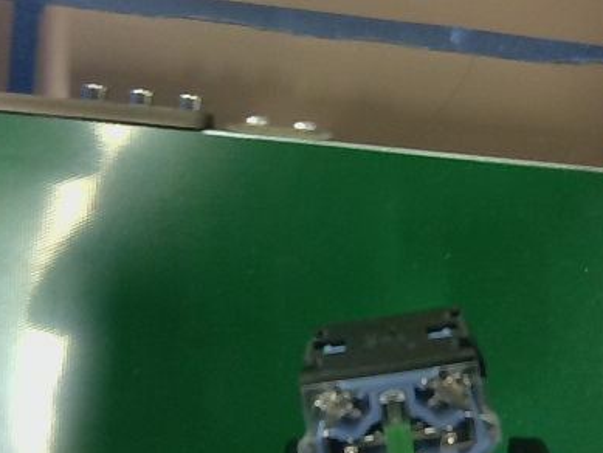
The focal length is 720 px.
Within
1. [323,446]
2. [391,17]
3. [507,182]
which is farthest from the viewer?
[391,17]

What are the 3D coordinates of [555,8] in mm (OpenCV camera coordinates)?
(101, -87, 280)

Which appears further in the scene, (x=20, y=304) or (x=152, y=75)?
(x=152, y=75)

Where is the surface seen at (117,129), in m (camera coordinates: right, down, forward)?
(-0.054, -0.029, 0.216)

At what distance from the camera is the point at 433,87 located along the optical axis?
0.284 meters

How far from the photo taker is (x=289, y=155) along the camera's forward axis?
0.710ft

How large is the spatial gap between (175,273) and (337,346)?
0.090 metres

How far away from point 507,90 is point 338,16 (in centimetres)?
7.4

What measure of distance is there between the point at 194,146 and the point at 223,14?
0.088 meters

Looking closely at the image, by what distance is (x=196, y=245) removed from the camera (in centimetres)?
22.0

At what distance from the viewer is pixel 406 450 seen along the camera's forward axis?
0.127 m

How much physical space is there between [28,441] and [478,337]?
142mm

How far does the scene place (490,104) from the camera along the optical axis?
28.4cm

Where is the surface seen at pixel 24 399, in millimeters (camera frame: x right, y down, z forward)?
(-84, 53, 226)

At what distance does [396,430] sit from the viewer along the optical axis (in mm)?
128

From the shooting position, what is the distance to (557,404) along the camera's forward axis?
0.223 m

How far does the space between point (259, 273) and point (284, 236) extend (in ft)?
0.045

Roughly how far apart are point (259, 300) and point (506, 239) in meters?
0.078

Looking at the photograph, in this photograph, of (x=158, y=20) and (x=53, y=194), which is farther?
(x=158, y=20)

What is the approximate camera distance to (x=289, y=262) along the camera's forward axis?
0.220 metres

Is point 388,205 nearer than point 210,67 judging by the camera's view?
Yes

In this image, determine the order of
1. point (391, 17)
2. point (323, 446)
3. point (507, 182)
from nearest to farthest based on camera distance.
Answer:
point (323, 446), point (507, 182), point (391, 17)

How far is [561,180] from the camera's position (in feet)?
0.709
